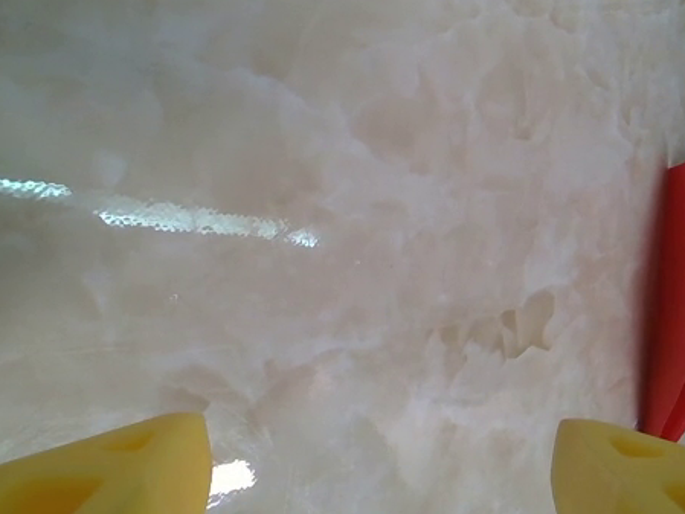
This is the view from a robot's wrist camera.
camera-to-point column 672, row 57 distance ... 28.6 centimetres
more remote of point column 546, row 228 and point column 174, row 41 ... point column 546, row 228
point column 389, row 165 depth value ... 16.8 centimetres
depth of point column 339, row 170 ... 15.6 centimetres
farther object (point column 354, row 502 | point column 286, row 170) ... point column 354, row 502
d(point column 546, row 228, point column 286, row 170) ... 13.0 centimetres
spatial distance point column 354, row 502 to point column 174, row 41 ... 14.2 centimetres
